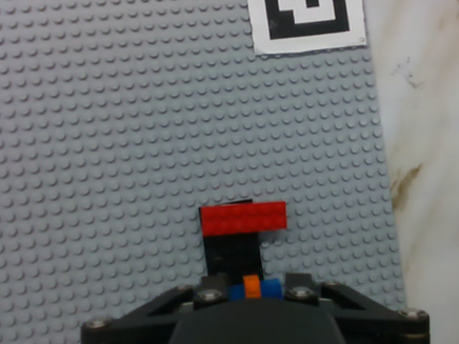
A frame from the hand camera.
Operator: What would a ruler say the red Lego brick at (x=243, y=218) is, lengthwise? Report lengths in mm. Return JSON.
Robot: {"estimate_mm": 48}
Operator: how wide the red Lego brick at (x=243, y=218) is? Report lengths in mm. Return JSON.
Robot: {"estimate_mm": 17}
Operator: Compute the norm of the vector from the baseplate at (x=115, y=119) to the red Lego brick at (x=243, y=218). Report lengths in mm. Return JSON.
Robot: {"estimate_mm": 92}
